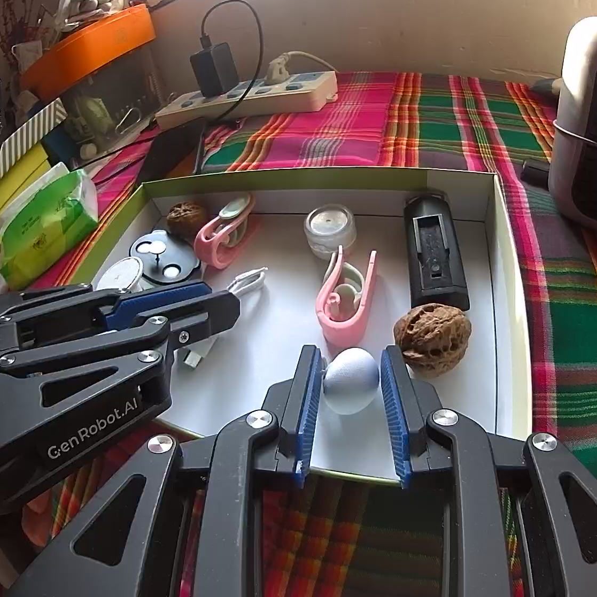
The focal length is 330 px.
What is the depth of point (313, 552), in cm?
9.0
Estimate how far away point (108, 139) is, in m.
0.403
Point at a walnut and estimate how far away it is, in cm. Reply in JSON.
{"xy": [433, 337], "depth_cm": 11.4}
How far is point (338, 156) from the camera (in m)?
0.246
